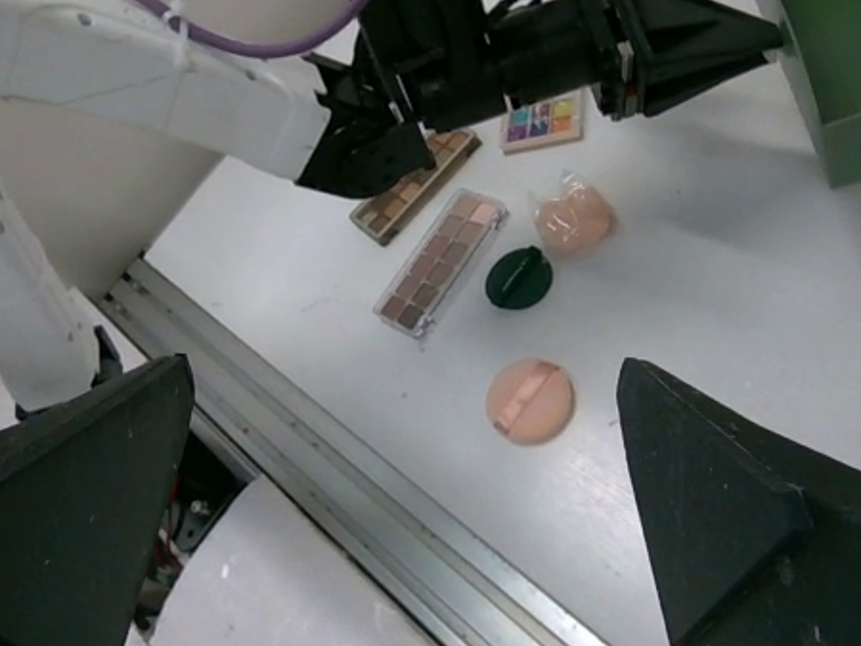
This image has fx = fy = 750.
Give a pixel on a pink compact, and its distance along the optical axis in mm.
(530, 400), 503 mm
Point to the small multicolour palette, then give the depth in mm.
(542, 123), 635 mm
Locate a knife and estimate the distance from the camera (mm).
I don't see the knife anywhere in the frame.
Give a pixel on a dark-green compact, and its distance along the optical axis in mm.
(521, 278), 560 mm
